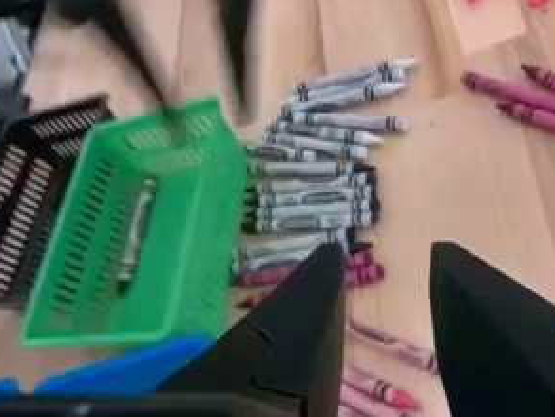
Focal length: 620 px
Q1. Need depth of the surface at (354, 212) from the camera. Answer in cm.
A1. 35.3 centimeters

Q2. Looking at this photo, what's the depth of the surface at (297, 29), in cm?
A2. 46.3 centimeters

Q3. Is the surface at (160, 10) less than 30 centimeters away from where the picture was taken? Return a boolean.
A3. false

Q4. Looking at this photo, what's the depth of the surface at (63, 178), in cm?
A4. 51.7 centimeters

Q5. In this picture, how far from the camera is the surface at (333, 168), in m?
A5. 0.375 meters

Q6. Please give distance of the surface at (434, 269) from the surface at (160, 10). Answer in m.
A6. 0.529 meters

